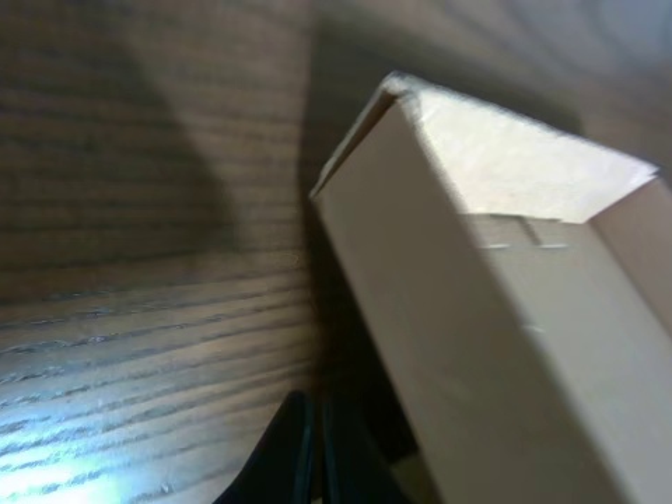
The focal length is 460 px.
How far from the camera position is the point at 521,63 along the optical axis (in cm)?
20.4

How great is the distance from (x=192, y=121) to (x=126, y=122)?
0.016 metres

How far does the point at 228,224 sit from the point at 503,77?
0.143m

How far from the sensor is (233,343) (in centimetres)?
12.6

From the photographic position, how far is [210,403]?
12.4 cm

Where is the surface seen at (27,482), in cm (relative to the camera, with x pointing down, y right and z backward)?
(5.0, -6.8, -9.5)

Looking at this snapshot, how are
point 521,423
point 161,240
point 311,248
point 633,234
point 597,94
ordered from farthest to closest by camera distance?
point 597,94, point 633,234, point 311,248, point 161,240, point 521,423

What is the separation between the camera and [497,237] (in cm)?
17.8

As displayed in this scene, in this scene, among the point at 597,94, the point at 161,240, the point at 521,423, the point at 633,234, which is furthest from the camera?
the point at 597,94

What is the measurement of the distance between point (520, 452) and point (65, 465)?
0.319ft

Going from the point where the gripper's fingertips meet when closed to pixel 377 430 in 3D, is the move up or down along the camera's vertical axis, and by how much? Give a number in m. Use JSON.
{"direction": "down", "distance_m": 0.033}

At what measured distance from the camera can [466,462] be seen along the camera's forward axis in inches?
3.48

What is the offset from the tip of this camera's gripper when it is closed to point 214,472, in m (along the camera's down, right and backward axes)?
(0.029, -0.030, -0.033)

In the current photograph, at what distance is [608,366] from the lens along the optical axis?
0.176 m

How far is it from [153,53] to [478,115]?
0.275 feet

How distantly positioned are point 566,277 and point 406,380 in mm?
127

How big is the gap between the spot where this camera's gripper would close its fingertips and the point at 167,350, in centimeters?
4.2

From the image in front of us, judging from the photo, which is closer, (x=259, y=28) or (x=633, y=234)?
(x=259, y=28)

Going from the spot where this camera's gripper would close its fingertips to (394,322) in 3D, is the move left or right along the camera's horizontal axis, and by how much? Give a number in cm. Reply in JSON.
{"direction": "right", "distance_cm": 1.8}

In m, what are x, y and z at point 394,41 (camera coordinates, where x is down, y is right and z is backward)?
(-0.069, 0.019, -0.149)

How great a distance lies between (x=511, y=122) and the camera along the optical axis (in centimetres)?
13.6

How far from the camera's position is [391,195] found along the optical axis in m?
0.103

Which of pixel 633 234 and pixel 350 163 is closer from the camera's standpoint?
pixel 350 163

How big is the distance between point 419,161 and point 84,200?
0.072m

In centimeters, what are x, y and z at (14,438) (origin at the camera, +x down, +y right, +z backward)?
(4.0, -6.8, -9.2)

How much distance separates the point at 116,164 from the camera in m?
0.098

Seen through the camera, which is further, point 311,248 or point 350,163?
point 311,248
